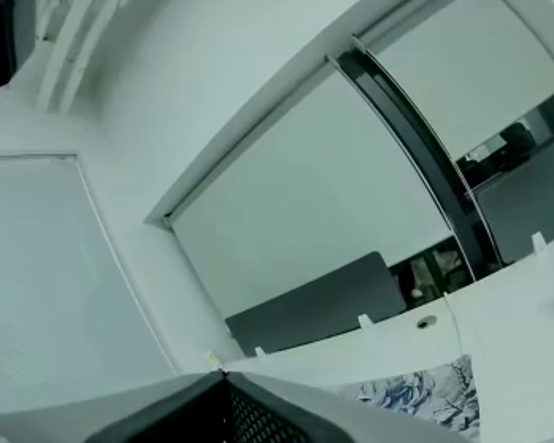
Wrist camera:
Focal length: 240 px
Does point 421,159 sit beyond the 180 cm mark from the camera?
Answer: no
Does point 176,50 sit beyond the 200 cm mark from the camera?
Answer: no
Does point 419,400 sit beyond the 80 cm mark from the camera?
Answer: no
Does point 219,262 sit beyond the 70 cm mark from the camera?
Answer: yes
